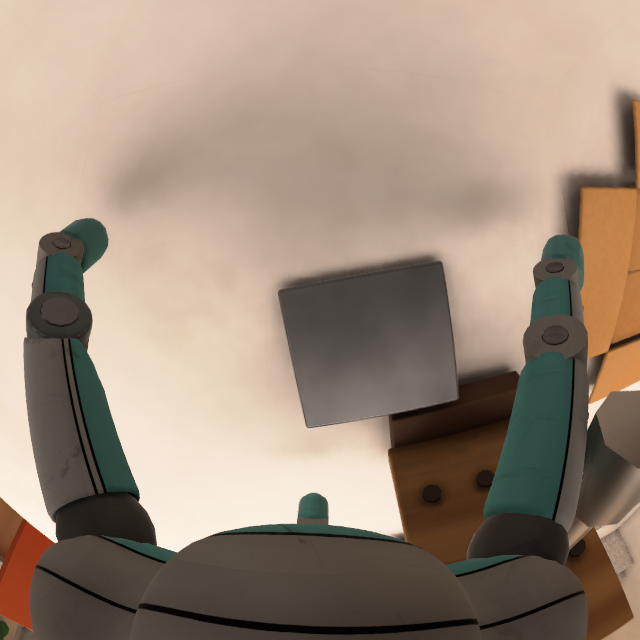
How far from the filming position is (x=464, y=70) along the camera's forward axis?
4.64 inches

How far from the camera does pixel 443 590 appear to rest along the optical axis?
0.074 ft

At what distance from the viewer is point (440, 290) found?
163mm

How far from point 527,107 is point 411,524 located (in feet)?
0.796

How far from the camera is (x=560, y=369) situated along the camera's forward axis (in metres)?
0.069

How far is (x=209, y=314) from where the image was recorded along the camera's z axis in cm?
18.1

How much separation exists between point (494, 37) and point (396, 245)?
135mm

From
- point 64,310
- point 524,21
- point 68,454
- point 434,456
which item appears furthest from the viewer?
point 434,456

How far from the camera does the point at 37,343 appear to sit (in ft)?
0.205

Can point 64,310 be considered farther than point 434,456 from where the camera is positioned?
No

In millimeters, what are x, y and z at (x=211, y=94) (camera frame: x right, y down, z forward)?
(-52, -109, 123)

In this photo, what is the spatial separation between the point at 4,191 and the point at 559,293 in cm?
30.8

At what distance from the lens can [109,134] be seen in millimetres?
127

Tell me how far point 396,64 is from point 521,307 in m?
0.163

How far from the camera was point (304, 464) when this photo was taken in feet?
0.822

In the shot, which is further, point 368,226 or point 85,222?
point 368,226

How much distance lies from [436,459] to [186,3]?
30.2cm

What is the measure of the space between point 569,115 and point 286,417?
27.5 centimetres

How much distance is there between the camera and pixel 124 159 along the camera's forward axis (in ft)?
0.442

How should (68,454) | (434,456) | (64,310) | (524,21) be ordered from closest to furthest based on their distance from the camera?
(68,454), (64,310), (524,21), (434,456)

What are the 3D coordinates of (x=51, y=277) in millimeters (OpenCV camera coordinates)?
(-88, -14, 80)

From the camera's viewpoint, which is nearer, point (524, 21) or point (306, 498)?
point (524, 21)

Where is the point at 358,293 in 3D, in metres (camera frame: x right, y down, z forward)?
(0.020, -0.014, 0.166)
